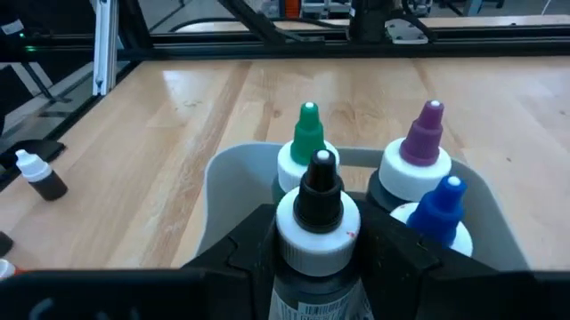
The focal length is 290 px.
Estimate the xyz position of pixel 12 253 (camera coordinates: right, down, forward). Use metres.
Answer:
(-0.202, 0.068, 0.211)

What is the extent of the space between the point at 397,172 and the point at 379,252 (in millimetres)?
49

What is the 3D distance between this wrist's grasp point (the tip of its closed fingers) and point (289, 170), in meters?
0.020

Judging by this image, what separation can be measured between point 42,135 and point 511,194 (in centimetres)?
49.8

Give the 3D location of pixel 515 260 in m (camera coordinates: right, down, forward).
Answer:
(0.087, 0.037, 0.108)

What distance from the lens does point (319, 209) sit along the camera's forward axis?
0.082 metres

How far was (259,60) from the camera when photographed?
0.442 meters

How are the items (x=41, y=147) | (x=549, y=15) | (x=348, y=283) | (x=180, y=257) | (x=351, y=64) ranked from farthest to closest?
1. (x=549, y=15)
2. (x=351, y=64)
3. (x=41, y=147)
4. (x=180, y=257)
5. (x=348, y=283)

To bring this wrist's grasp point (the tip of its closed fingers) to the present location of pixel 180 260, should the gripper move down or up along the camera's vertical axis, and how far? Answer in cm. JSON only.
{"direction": "down", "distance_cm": 5.1}

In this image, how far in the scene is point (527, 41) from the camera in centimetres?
40.4

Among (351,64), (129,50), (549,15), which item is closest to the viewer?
(351,64)

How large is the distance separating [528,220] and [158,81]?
44.0cm

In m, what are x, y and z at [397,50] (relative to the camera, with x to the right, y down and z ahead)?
(0.163, -0.163, 0.419)

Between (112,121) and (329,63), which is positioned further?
(329,63)

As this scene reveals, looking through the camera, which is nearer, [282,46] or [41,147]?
[41,147]

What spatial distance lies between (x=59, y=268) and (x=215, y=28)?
0.458 meters

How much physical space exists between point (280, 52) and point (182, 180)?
0.880 feet

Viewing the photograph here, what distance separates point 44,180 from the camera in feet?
0.772

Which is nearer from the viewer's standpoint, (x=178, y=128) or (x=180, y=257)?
(x=180, y=257)

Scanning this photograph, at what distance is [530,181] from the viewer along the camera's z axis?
0.779ft

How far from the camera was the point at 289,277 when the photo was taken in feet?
0.299

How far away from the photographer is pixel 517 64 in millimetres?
391

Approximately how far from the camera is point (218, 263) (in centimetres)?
6.0

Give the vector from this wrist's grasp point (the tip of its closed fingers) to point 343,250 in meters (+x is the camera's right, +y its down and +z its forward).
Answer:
(0.006, 0.008, -0.025)

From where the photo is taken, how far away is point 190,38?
18.79 inches

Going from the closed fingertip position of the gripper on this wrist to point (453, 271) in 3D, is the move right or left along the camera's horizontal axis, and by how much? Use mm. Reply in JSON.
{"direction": "right", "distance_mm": 23}

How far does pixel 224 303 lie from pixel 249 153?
12.2 cm
